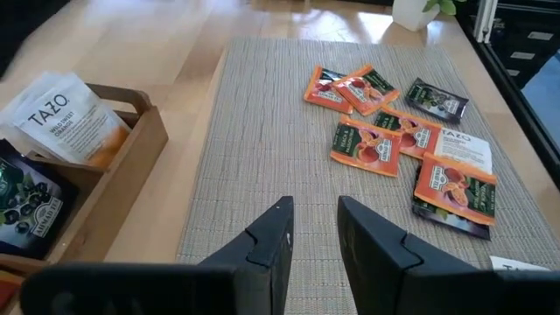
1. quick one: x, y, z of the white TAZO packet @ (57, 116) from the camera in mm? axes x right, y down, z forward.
(-184, -35, 229)
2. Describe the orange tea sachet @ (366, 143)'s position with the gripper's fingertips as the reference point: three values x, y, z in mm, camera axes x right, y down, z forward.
(83, -37, 206)
